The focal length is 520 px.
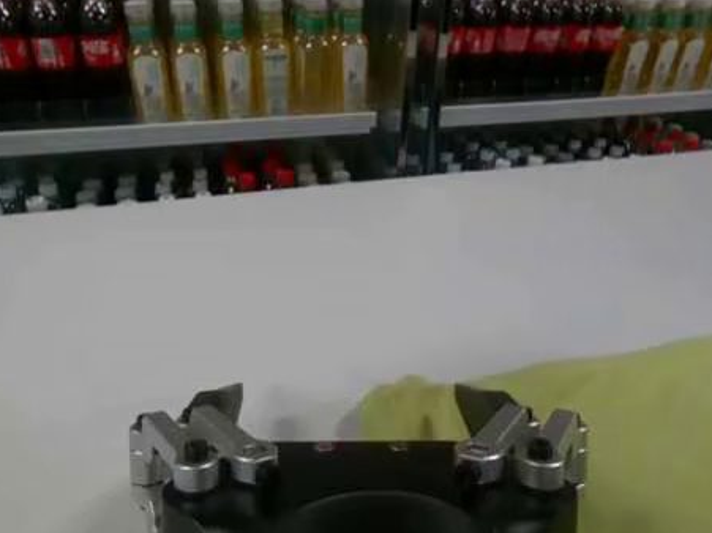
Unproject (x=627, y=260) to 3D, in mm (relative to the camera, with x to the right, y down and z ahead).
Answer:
(197, -4, 393)

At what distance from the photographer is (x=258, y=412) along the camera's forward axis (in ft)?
0.802

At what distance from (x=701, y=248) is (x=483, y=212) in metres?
0.164

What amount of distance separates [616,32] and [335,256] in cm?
100.3

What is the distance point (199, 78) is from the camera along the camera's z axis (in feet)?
2.843

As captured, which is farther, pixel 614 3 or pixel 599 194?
pixel 614 3

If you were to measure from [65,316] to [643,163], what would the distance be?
570 mm

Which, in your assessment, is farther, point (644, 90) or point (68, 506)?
point (644, 90)

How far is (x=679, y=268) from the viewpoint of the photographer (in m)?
0.386

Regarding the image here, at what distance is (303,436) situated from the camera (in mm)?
235

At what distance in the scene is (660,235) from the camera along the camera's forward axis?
431 millimetres

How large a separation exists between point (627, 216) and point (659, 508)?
0.991 ft

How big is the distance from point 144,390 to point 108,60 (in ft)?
2.453

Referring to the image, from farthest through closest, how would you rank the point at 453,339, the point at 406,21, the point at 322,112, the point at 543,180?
the point at 322,112
the point at 406,21
the point at 543,180
the point at 453,339

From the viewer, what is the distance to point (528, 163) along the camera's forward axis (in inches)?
46.37

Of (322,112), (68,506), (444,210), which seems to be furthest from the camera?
(322,112)

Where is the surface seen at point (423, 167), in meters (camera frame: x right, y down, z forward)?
(0.122, -0.179, 0.961)

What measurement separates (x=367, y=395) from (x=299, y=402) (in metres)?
0.033

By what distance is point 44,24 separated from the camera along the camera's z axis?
2.503ft

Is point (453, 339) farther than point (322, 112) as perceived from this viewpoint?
No

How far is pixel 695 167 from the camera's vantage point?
1.867 feet

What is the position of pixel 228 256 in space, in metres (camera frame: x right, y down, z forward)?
(-0.091, -0.007, 0.366)

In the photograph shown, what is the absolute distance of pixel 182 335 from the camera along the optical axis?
290 mm
